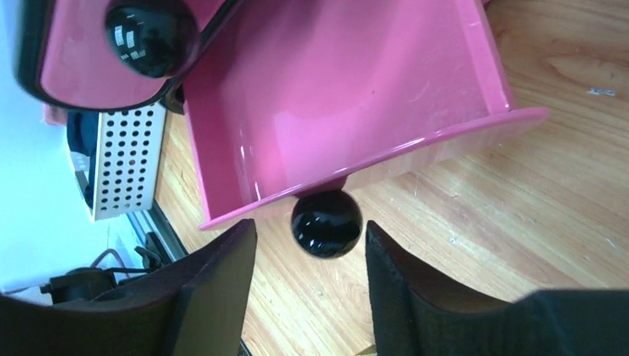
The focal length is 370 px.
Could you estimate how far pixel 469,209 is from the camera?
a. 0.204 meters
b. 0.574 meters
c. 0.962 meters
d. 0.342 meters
a
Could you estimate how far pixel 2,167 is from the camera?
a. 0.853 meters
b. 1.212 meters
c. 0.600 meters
c
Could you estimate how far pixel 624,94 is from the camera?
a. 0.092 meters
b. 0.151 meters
b
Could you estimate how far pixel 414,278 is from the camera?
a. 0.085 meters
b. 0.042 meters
a
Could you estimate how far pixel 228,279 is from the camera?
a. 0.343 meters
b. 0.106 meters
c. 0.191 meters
b
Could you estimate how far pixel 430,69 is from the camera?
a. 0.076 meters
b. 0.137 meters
b
